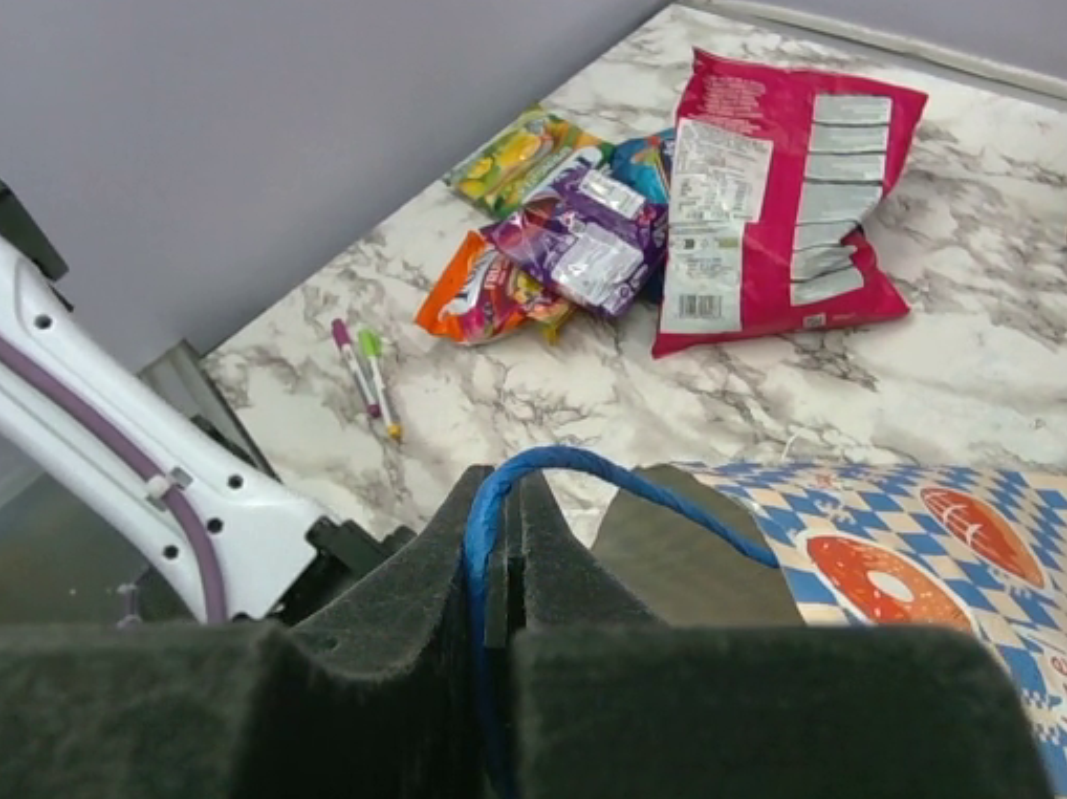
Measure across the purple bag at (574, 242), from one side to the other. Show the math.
Physical size ≈ 10.6 cm
Edges: (545, 285), (617, 182)
Size in pixels = √((617 − 545)² + (285 − 182)²) = 126 px
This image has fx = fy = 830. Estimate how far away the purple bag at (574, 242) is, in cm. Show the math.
Distance = focal length × physical size / size in pixels = 830 × 10.6 / 126 = 69.8 cm
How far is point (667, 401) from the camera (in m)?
0.643
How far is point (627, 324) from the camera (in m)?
0.706
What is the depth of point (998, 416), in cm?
54.7
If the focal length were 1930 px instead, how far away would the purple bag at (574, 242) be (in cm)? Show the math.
Distance = focal length × physical size / size in pixels = 1930 × 10.6 / 126 = 162.4 cm
